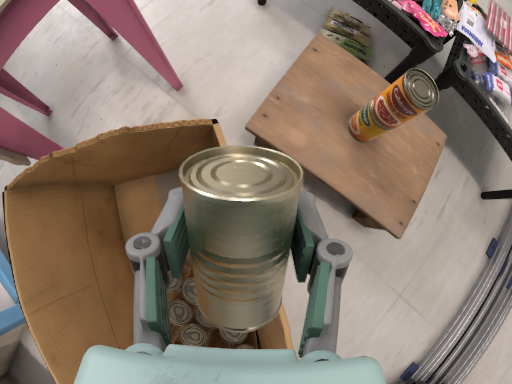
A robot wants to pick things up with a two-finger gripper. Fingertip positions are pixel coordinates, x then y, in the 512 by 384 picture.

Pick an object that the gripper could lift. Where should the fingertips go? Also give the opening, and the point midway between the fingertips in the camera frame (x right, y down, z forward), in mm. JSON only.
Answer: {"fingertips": [[391, 72], [424, 122]], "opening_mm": 74, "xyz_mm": [190, -117, 275]}

